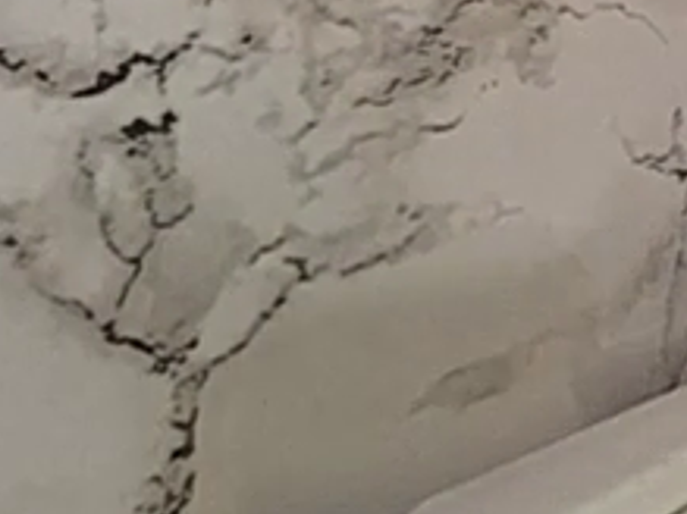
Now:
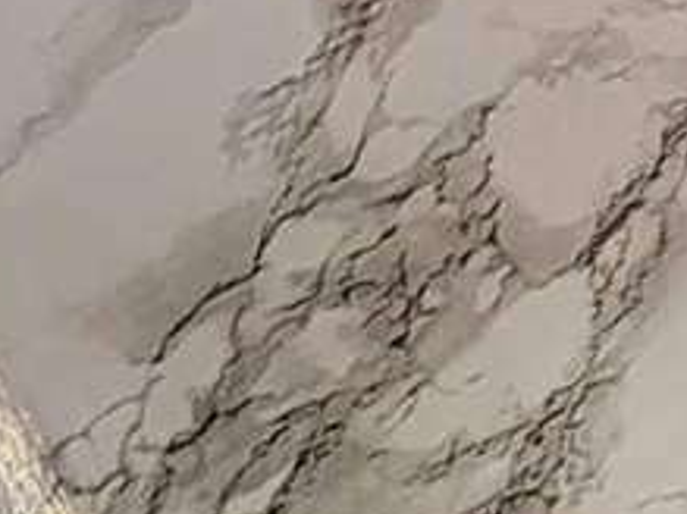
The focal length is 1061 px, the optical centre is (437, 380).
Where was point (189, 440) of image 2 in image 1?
out of view
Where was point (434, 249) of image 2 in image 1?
out of view
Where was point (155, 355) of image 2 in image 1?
out of view
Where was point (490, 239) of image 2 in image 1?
out of view
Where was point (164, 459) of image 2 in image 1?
out of view
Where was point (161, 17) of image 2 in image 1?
out of view
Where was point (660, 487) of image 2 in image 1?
out of view
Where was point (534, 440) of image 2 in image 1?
out of view
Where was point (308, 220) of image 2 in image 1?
out of view
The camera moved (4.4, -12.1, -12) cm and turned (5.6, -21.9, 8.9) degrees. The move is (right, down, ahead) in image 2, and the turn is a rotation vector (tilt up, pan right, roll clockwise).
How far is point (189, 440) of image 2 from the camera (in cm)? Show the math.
In image 1: out of view, so can't triangulate
Depth ≈ 24.7 cm
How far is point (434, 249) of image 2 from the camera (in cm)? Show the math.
In image 1: out of view, so can't triangulate
Depth ≈ 28.1 cm
